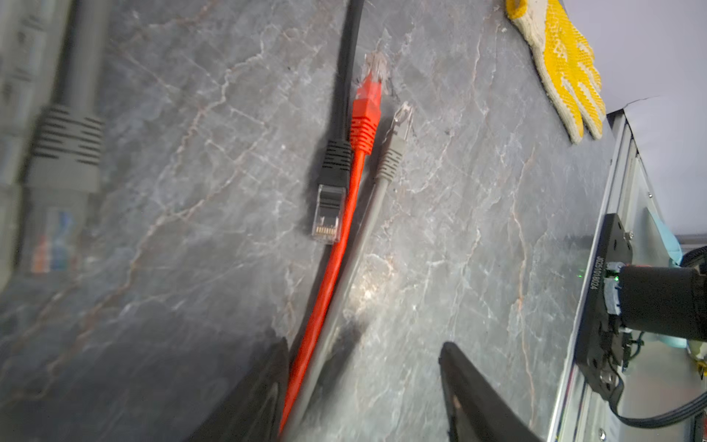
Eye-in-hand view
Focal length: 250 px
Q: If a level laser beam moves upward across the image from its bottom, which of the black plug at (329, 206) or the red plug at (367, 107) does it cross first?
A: the black plug
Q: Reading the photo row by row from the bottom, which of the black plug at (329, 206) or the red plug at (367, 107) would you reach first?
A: the black plug
